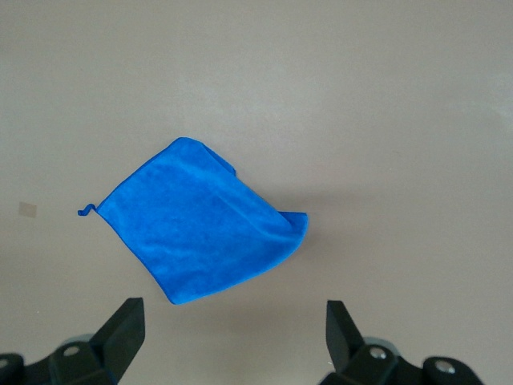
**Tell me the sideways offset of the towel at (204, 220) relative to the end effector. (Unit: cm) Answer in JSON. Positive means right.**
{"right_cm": -8.1}

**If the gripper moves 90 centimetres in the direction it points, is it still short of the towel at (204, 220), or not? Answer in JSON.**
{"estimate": false}

